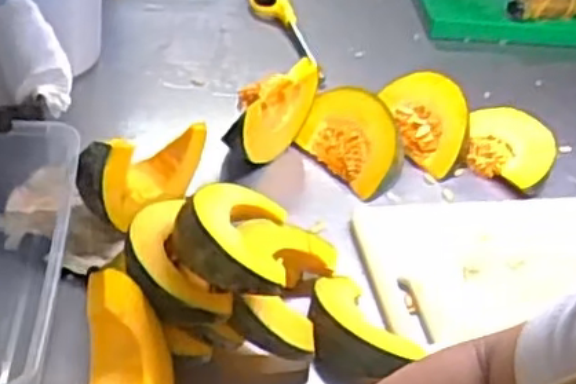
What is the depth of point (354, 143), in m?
0.776
